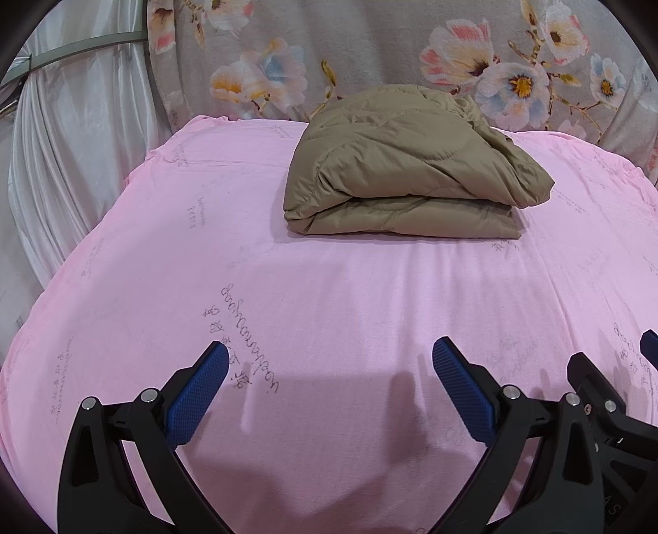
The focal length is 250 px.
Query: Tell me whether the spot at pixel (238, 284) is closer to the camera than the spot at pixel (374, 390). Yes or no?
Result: No
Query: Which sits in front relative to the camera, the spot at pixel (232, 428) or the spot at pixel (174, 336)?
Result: The spot at pixel (232, 428)
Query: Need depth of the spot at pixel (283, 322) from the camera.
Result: 0.167 m
